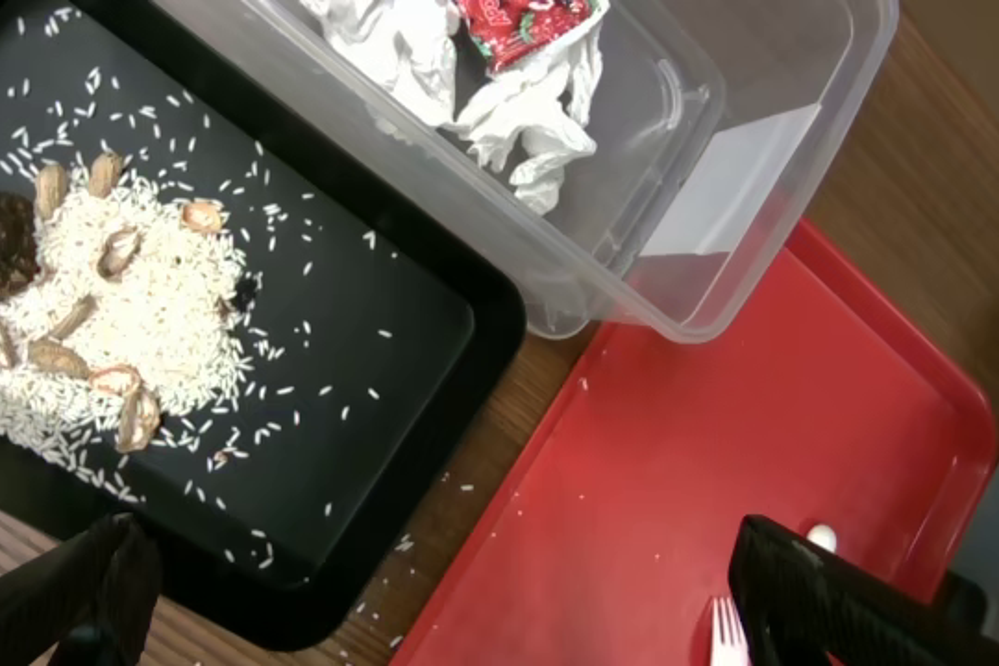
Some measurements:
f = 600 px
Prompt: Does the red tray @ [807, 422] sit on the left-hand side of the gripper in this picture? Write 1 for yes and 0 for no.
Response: 0

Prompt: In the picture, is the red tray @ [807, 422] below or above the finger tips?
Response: In the picture, the red tray @ [807, 422] is above the finger tips.

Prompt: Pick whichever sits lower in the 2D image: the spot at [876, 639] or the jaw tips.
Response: In the 2D image, the spot at [876, 639] appears lower than the jaw tips.

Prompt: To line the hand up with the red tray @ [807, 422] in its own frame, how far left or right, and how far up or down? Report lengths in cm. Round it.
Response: To line the gripper up with the red tray @ [807, 422] in its own frame, it should move 22cm to the right and 14cm down.

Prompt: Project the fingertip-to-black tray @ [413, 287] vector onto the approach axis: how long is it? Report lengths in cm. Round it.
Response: The fingertips would come level with the black tray @ [413, 287] after a forward move of 21cm.

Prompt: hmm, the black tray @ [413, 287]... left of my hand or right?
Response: The black tray @ [413, 287] lies to the gripper's left.

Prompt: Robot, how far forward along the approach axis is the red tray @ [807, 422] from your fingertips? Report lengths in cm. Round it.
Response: For the fingertips to be even with the red tray @ [807, 422], the arm must advance 24cm.

